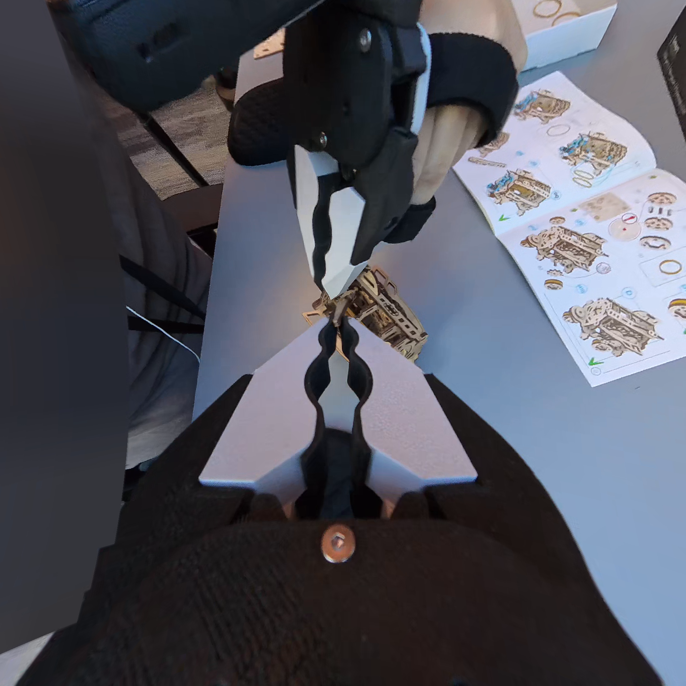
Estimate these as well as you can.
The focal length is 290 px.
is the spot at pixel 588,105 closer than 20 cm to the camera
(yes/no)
No
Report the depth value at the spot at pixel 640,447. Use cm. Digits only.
20.4
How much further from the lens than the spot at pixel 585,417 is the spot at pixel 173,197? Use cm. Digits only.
35.5
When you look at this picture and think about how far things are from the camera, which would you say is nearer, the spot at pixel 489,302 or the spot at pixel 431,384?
spot at pixel 431,384
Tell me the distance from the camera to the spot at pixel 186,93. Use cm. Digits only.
8.1
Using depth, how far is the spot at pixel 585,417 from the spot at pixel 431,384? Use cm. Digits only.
20.4
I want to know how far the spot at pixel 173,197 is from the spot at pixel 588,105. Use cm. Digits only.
64.9
